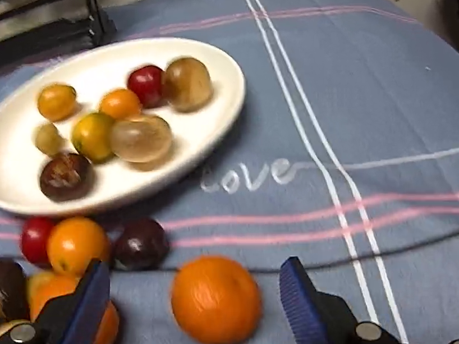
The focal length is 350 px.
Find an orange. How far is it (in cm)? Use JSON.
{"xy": [216, 299], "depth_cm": 14.0}
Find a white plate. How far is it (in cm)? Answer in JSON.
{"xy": [229, 74], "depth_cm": 29.0}
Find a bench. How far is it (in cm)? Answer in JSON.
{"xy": [454, 102], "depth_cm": 23.6}
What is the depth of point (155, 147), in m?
0.233
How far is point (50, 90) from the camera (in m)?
0.307
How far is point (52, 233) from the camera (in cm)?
20.1
